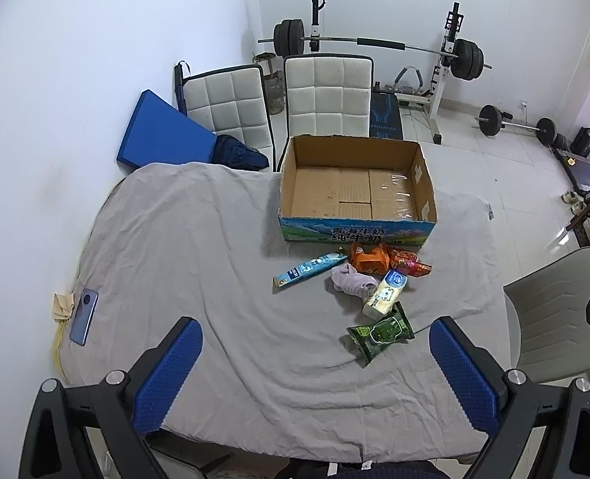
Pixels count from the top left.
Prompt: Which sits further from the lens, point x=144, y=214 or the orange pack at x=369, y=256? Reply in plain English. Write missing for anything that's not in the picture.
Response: Of the orange pack at x=369, y=256 and point x=144, y=214, the more distant from the viewpoint is point x=144, y=214.

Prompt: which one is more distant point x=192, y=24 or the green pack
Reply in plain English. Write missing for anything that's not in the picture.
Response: For point x=192, y=24 versus the green pack, the deeper object is point x=192, y=24.

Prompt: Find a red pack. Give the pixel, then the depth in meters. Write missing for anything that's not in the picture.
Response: x=410, y=263, 0.50 m

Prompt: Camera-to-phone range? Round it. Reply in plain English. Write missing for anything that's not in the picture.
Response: The phone has a depth from the camera of 0.55 m.

